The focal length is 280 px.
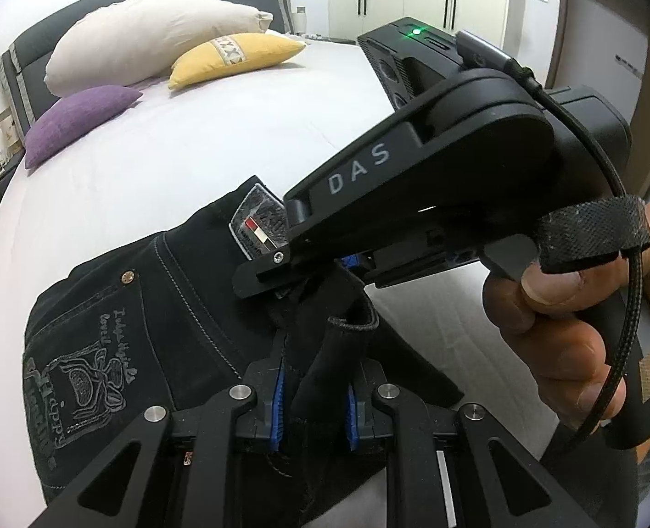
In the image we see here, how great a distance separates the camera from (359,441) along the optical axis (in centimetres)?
6.6

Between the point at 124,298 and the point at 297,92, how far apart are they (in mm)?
638

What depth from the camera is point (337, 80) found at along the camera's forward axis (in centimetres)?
69.8

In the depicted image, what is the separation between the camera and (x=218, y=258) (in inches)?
7.39

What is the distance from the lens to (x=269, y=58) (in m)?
0.760

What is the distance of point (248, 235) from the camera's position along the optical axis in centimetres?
17.7

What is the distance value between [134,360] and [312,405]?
0.127 m

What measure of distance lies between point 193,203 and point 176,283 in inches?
7.08

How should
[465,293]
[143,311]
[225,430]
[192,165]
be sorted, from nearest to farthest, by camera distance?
[225,430], [143,311], [465,293], [192,165]

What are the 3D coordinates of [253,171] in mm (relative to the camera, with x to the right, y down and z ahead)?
(-96, -126, 362)

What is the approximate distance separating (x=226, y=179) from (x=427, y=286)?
0.281m

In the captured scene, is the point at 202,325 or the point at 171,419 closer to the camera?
the point at 171,419

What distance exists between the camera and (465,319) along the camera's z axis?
209mm

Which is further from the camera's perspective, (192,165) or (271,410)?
(192,165)

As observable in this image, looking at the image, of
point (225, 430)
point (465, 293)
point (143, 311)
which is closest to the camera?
point (225, 430)

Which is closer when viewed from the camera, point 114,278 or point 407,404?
point 407,404

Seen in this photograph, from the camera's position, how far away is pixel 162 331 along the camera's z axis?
154mm

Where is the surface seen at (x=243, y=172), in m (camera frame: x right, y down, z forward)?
(-0.110, -0.124, 0.360)

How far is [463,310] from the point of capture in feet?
0.704

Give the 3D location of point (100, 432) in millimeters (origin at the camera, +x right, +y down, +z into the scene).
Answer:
(-132, 100, 105)

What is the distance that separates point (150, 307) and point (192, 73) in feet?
2.814

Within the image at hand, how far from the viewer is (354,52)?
1130mm

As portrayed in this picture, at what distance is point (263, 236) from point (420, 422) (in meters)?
0.138
